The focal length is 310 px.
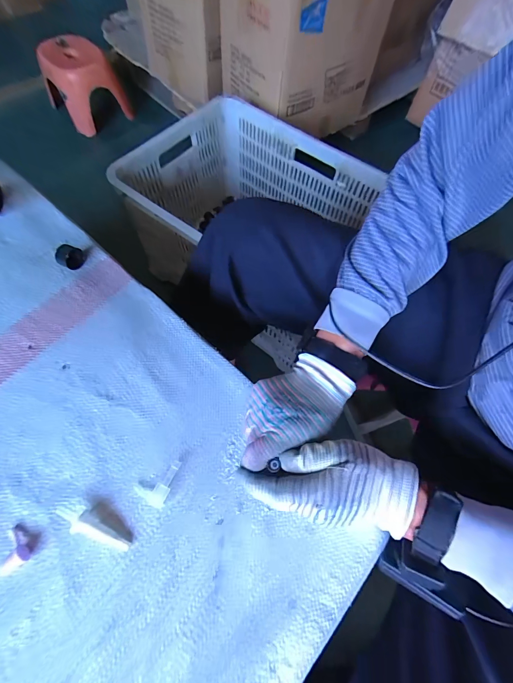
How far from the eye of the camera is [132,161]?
2.389 ft

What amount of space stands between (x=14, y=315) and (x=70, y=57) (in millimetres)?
1522

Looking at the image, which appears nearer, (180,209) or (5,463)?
(5,463)

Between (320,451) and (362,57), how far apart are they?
1.26 m

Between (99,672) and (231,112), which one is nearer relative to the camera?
(99,672)

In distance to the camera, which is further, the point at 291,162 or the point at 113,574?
the point at 291,162

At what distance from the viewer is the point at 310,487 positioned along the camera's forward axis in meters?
0.27

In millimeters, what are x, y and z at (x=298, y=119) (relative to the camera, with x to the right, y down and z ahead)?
(133, -709, 999)

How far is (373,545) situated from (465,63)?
1.50 meters

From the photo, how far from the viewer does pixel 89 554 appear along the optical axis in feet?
1.00

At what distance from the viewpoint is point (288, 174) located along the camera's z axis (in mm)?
909

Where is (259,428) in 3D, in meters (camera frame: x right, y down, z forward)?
(0.003, 0.085, 0.304)

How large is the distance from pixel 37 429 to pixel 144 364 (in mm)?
132

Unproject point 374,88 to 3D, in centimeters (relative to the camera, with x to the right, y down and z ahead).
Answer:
(46.4, -99.2, 122.9)

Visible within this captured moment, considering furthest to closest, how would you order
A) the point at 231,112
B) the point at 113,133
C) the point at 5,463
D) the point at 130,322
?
the point at 113,133 → the point at 231,112 → the point at 130,322 → the point at 5,463

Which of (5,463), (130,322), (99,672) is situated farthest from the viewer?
(130,322)

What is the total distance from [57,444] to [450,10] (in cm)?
148.9

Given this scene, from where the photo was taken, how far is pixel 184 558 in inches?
12.07

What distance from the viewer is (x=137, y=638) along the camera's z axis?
0.920ft

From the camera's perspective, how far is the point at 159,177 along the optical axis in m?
0.81

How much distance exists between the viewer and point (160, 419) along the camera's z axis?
1.184 ft

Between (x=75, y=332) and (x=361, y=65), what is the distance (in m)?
1.21

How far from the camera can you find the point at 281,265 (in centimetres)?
40.9
